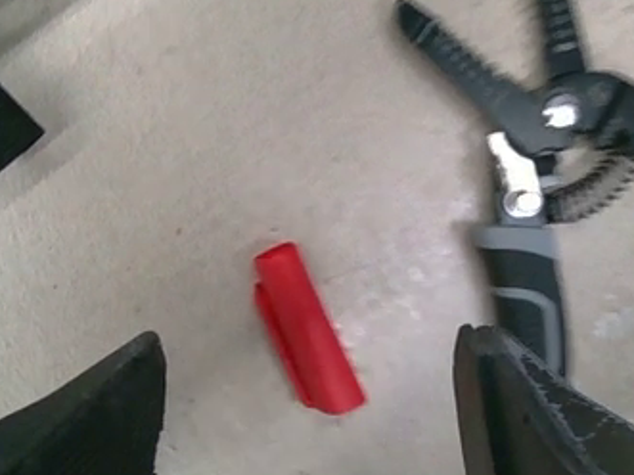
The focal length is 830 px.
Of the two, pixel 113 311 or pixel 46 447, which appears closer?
pixel 46 447

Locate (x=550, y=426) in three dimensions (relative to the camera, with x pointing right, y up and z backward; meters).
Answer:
(0.030, -0.024, -0.103)

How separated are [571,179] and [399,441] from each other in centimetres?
8.0

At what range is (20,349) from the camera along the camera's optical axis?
184 millimetres

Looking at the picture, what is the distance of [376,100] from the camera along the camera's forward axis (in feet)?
0.649

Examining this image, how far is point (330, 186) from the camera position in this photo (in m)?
0.197

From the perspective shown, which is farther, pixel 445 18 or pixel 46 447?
pixel 445 18

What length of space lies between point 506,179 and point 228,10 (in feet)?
0.254

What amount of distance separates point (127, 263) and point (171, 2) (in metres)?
0.059

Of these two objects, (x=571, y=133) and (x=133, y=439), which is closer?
(x=133, y=439)

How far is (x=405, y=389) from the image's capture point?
207mm

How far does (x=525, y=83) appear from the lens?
0.207m

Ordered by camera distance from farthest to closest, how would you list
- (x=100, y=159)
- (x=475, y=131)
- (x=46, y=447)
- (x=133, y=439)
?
1. (x=475, y=131)
2. (x=100, y=159)
3. (x=133, y=439)
4. (x=46, y=447)

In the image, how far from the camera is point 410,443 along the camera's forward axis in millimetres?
208

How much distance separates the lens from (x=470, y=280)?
0.682ft

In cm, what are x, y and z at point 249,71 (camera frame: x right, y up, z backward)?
(-1.5, 3.8, -19.0)

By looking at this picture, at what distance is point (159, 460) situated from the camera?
193 mm

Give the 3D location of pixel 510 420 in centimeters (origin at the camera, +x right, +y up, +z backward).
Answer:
(2.8, -2.6, -11.7)

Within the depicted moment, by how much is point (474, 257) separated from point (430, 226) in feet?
0.048

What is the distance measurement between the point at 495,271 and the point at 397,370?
0.035 metres

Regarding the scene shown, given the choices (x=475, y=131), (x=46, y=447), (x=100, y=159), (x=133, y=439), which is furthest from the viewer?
(x=475, y=131)

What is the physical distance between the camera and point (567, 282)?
214 millimetres

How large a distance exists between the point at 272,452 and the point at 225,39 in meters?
0.098
